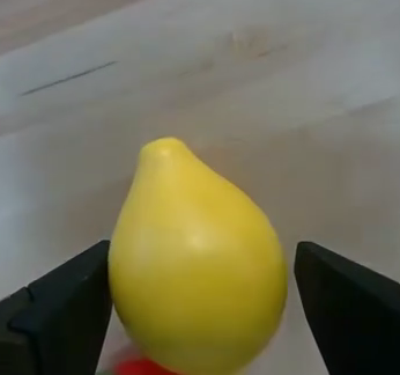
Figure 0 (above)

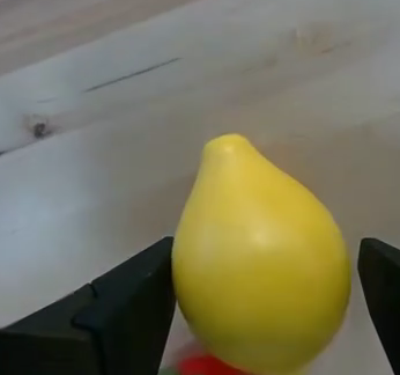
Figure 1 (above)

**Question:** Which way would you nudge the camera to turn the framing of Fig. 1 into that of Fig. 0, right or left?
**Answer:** right

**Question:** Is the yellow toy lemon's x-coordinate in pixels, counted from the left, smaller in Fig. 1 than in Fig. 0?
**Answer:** no

